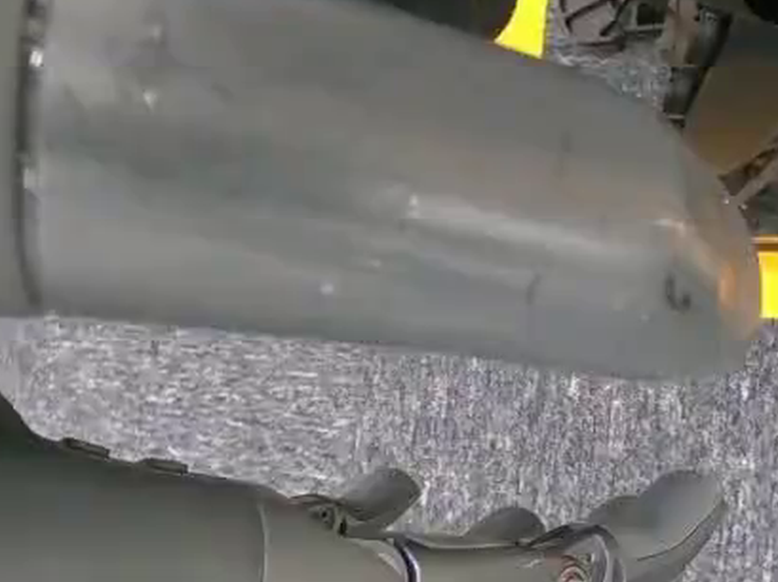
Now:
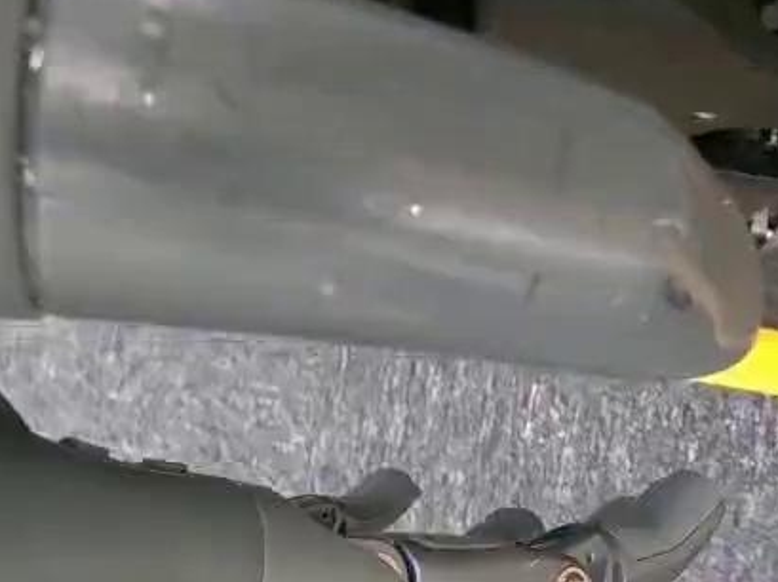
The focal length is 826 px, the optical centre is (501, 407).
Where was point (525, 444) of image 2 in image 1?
[572, 401]
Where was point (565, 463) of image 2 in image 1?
[615, 415]
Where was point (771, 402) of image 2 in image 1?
out of view
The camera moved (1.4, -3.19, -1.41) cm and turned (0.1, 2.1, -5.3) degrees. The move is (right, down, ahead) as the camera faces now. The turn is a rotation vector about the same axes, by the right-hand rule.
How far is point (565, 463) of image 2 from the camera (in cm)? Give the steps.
Same point in image 1: (615, 415)
Lens distortion: small
With the camera's turn undone = (615, 415) rotated by (-0.1, -2.1, 5.3) degrees = (583, 425)
Parallax in y = 425 - 463 = -38 px
Pixels from centre = 425 - 407 = 18 px
Depth = (focal length * move down - pixels from centre * move ahead) / parallax = (826 * (-3.19) - 18 * (-1.41)) / (-38) = (-2634.94 - (-25.38)) / (-38) = -2609.56 / (-38) = 68.7 cm
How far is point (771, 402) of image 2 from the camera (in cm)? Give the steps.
Same point in image 1: out of view, so can't triangulate
Depth ~ 63.1 cm
